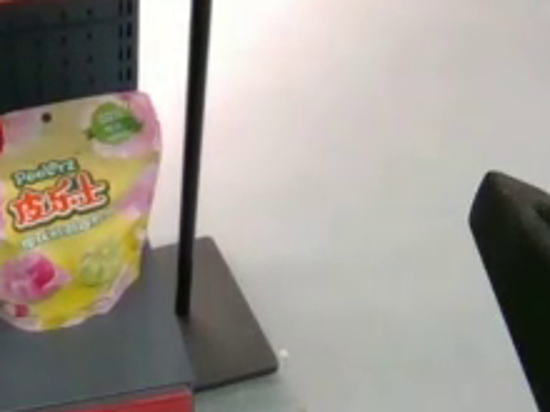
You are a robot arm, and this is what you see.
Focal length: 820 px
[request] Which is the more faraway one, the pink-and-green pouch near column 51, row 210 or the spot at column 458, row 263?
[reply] The spot at column 458, row 263.
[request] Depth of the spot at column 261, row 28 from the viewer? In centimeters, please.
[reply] Approximately 201.4cm.
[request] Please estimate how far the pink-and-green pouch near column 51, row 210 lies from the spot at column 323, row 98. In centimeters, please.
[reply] Approximately 129.5cm.
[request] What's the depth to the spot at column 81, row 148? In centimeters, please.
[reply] Approximately 61.4cm.
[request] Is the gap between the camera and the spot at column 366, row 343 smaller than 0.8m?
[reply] Nope.
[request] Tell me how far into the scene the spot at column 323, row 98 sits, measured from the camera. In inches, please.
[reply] Approximately 73.8in.
